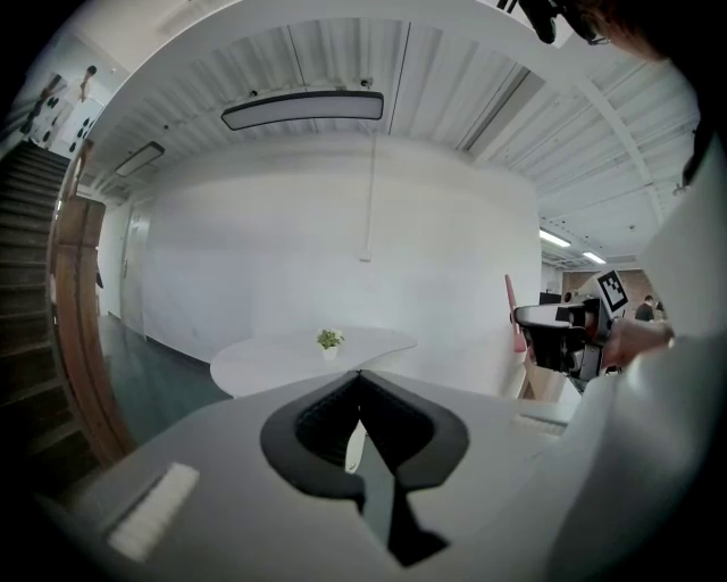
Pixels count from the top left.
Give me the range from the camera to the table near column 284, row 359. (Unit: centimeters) approx. 67 centimetres
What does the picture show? A fisheye view of a white-walled indoor space, with black gripper fingers in front, a small potted plant on a white table, and a staircase on the left.
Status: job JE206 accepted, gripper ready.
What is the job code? The job code is JE206.
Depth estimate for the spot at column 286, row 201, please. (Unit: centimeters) approx. 138 centimetres
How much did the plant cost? Can't tell from the photo.
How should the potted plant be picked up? Grip it gently by the pot and keep it upright, avoiding the leaves.
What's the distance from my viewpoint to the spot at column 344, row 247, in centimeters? approx. 139 centimetres
